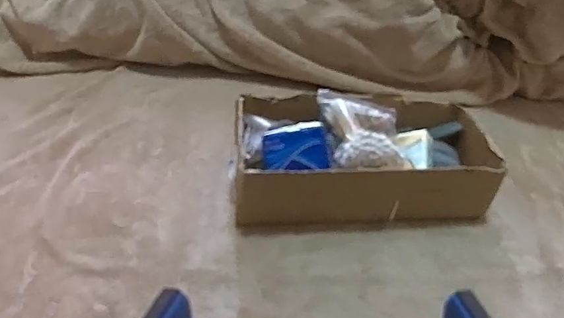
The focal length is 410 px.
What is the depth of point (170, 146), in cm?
44.0
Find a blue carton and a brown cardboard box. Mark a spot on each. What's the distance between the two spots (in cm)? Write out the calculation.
Blue carton: pixel (300, 146), depth ≈ 34.9 cm
Brown cardboard box: pixel (336, 197), depth ≈ 34.8 cm
Difference in the image plane ≈ 5.4 cm
Depth difference = 34.9 - 34.8 = 0.1 cm
Straight-line distance = sqrt(difference in the image plane^2 + depth difference^2) = sqrt(5.4^2 + 0.1^2) = 5.4 cm
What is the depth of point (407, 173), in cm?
33.8
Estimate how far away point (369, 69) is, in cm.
55.4
